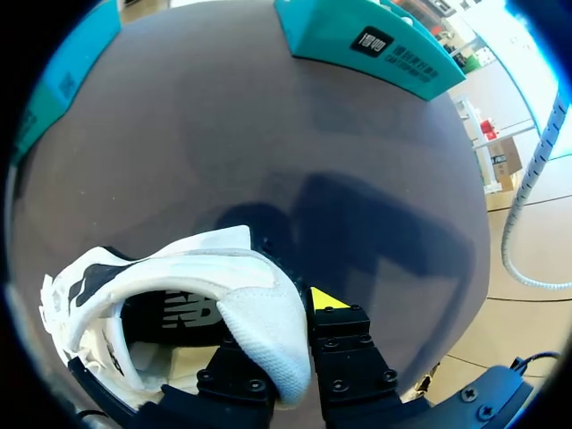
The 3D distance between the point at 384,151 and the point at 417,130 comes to 5 inches.
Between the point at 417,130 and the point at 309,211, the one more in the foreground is the point at 309,211.
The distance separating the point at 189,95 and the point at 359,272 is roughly 11 inches.
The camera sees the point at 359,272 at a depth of 8 inches.
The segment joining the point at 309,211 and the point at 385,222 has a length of 4 inches.
